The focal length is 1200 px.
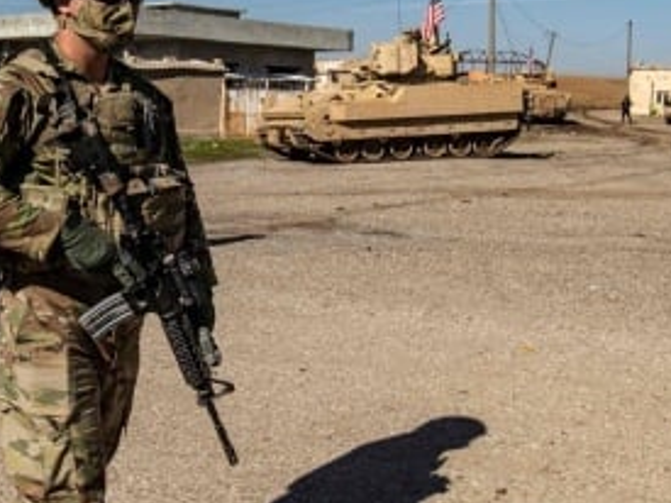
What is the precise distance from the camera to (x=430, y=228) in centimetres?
1364

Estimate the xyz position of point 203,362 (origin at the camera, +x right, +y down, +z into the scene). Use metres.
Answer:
(-0.36, 0.30, 3.23)

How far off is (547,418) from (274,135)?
2097 cm

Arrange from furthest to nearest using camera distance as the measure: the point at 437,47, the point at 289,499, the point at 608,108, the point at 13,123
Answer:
the point at 608,108, the point at 437,47, the point at 289,499, the point at 13,123

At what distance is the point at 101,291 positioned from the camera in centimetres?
314

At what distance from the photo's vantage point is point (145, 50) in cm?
4547

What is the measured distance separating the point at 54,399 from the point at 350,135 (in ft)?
74.2

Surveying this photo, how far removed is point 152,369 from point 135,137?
13.3 ft

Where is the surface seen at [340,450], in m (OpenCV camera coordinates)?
(0.02, 0.91, 5.42)

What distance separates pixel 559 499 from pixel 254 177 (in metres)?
17.7

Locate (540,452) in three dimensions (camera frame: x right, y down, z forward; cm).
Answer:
(93, 91, 535)

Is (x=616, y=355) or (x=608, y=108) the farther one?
(x=608, y=108)

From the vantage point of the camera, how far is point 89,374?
3.06m

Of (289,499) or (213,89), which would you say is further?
(213,89)

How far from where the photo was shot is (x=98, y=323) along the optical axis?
3.00 m

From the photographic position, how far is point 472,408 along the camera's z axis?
240 inches

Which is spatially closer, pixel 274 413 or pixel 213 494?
pixel 213 494

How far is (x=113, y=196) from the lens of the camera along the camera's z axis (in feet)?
9.93

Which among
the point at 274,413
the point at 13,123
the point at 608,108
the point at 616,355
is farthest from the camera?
the point at 608,108

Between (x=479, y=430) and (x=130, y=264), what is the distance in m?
3.10

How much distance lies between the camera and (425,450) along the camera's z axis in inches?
213

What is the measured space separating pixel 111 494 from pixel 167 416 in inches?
48.1

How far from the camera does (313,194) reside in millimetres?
18488
